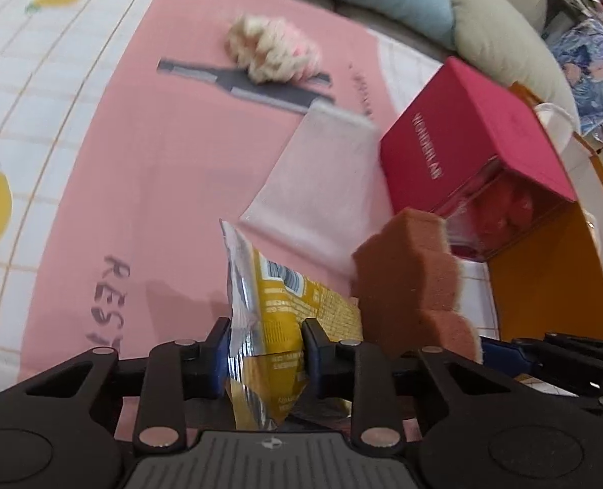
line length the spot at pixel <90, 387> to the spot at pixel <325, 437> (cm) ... 5.2
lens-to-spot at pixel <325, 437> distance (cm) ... 6.2
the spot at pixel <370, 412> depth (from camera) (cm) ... 7.0
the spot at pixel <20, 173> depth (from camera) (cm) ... 19.7
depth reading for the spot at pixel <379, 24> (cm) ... 56.3
